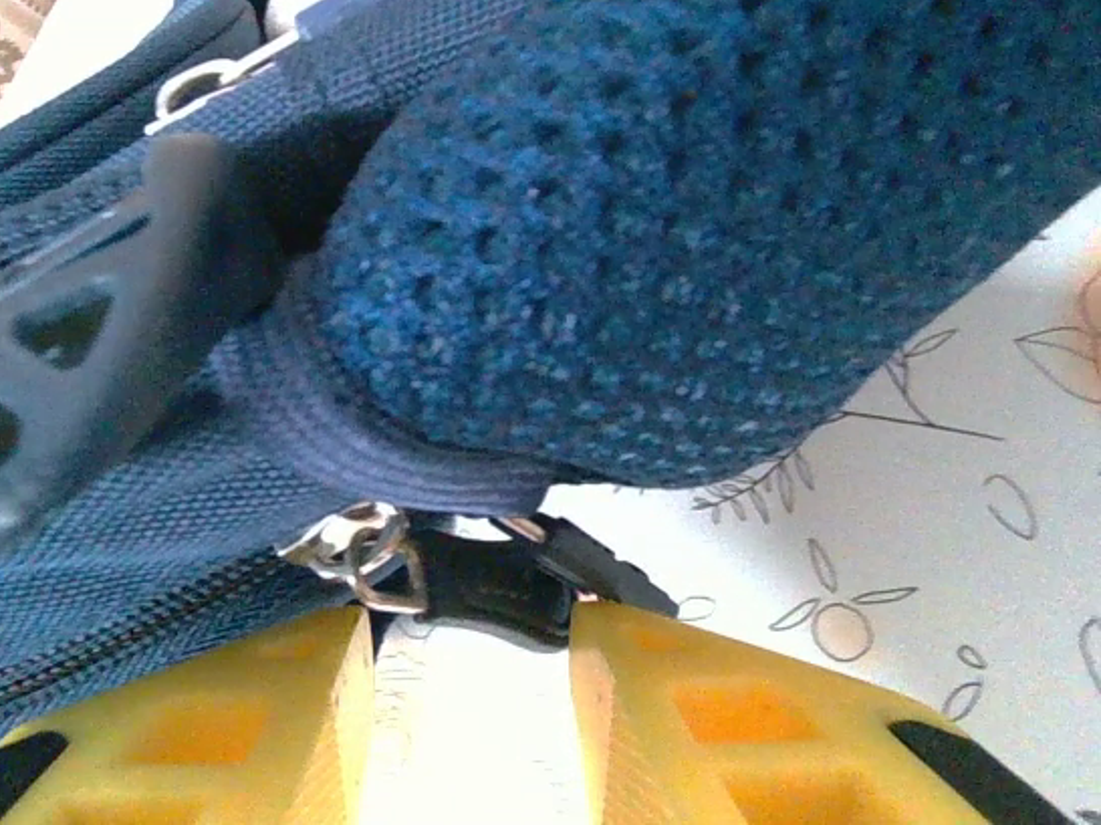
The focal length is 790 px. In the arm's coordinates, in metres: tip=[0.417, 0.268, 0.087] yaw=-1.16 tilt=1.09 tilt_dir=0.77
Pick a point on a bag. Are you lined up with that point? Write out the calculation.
Bag: pixel (511, 234)
Going straight down, the gripper lands at: (472, 640)
Gap right in the image ≈ 0.035 m
Gap up in the image ≈ 0.015 m
Image right, in the arm's axes = (cos(yaw), sin(yaw)) = (cos(-1.16), sin(-1.16)) = (0.399, -0.917)
Image up, in the arm's axes = (-sin(yaw), cos(yaw)) = (0.917, 0.399)
Move = gap right × image right + gap up × image up = 0.035 × (0.399, -0.917) + 0.015 × (0.917, 0.399) = (0.028, -0.026) m
New position = tip + move = (0.417, 0.268) + (0.028, -0.026) = (0.445, 0.242) m
Length of the move = √(0.028² + (-0.026)²) = 0.038 m
Lined up (within 0.02 m)? 0.038 ≥ 0.02, so no
